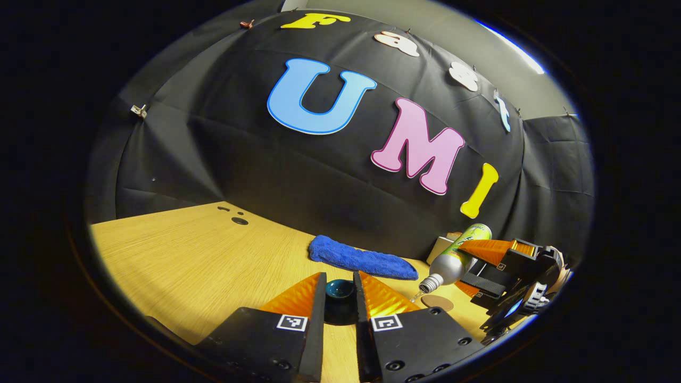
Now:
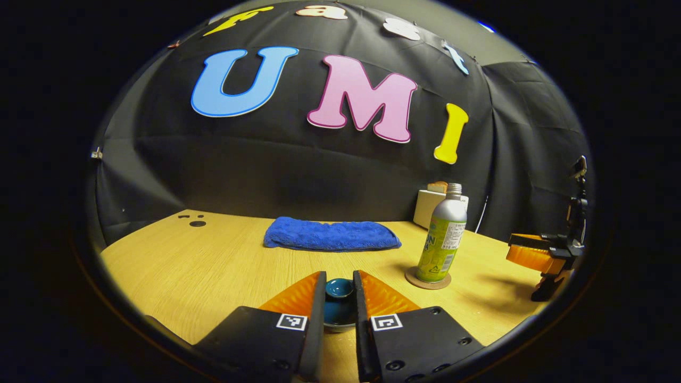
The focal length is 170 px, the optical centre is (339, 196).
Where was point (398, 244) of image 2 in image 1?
[416, 277]
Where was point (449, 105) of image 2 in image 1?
[485, 165]
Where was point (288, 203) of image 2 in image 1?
[329, 224]
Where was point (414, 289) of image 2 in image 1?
hidden
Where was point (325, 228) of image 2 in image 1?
[360, 254]
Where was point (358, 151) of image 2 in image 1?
[402, 195]
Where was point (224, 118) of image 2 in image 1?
[297, 132]
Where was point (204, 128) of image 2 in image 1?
[273, 134]
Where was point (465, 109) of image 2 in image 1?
[498, 169]
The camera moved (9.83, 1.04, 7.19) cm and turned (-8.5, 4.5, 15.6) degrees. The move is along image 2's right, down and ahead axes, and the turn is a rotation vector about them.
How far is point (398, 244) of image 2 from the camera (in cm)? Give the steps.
In image 1: (416, 277)
Lens distortion: too large to triangulate
Depth by eye: about 38.1 cm
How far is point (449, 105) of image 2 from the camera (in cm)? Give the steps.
In image 1: (485, 165)
Lens distortion: too large to triangulate
Depth by eye: about 51.4 cm
